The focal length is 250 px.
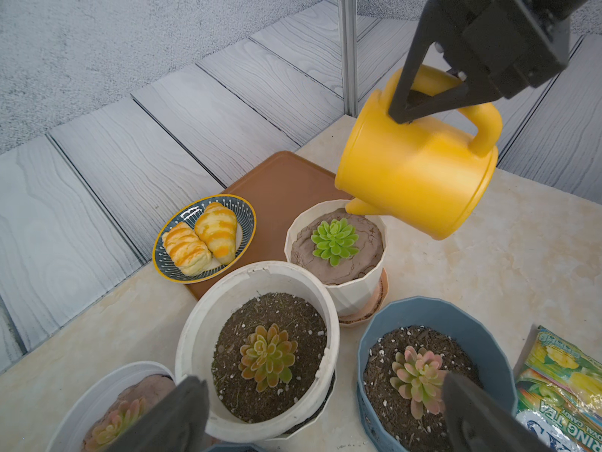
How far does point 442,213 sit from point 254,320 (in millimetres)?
230

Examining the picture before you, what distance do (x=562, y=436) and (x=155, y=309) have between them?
0.58 m

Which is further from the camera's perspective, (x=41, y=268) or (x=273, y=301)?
(x=41, y=268)

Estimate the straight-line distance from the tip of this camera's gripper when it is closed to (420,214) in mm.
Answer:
173

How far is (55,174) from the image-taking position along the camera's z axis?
414mm

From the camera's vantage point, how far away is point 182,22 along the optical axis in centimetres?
45.6

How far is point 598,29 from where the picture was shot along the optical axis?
15.65 inches

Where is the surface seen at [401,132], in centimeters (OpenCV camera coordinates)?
(8.3, -7.1, 20.6)

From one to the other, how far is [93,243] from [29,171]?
5.06 inches

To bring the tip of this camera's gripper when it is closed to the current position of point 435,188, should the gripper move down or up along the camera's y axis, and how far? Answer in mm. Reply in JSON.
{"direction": "up", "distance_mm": 83}

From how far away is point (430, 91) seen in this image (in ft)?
0.59

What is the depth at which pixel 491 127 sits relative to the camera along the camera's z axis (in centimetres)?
18.1

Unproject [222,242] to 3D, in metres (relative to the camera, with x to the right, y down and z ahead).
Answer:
(-0.135, 0.030, 0.454)

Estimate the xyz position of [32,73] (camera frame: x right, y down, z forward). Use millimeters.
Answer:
(-350, -186, 368)

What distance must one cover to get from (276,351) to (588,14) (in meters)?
0.67

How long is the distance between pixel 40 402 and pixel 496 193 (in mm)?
849

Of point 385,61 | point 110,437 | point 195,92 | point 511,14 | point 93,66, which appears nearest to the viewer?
point 511,14

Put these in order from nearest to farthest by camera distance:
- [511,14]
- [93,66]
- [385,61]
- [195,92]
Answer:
[511,14]
[93,66]
[195,92]
[385,61]

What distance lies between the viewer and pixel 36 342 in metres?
0.46

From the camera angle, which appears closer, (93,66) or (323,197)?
(93,66)

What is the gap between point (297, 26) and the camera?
594mm

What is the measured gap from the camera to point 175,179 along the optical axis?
1.727 feet

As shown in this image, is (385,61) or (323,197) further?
(385,61)

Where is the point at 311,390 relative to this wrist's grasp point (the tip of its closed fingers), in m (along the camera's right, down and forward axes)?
(0.003, 0.077, 0.118)

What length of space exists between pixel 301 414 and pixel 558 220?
1.764 ft

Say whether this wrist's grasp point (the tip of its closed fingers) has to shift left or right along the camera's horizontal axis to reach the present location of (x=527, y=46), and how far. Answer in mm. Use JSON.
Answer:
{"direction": "right", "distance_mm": 97}

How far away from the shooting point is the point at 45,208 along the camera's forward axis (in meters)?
0.42
